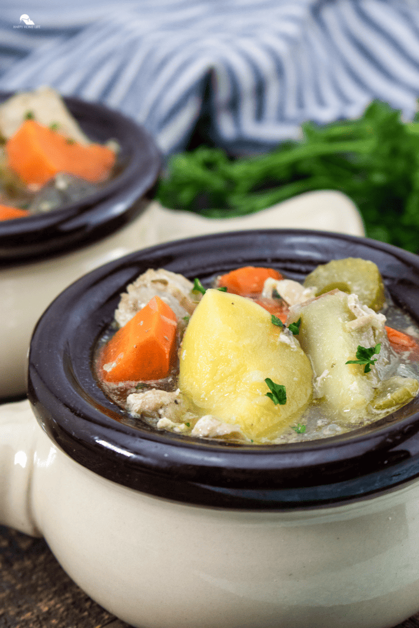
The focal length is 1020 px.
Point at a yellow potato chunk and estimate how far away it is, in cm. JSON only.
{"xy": [242, 366], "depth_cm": 28.1}
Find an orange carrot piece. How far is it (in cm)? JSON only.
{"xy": [54, 155], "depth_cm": 43.1}
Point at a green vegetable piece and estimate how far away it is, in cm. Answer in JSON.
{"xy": [349, 280], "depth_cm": 31.8}
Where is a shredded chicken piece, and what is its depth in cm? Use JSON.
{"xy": [159, 288], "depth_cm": 31.7}
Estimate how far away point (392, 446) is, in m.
0.255
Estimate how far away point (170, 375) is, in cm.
29.7
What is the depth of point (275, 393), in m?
0.274
